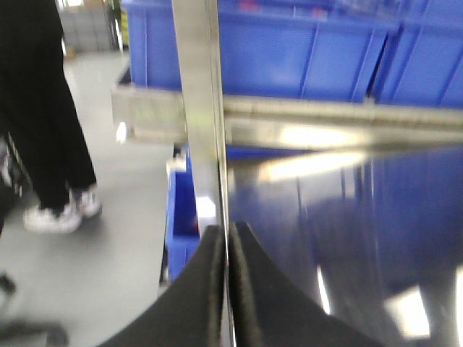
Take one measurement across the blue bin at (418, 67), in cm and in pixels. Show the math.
Actual size ≈ 16.4 cm
Endpoints: (418, 19), (418, 105)
Apparent size = 105 - 19 = 86 px
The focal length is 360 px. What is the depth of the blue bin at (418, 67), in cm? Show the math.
Depth = focal length · actual size / apparent size = 360 · 16.4 / 86 = 68.7 cm
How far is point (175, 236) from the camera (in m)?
0.839
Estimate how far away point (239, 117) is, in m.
0.626
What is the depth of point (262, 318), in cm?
6.7
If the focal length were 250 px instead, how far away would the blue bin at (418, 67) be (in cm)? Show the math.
Depth = focal length · actual size / apparent size = 250 · 16.4 / 86 = 47.7 cm
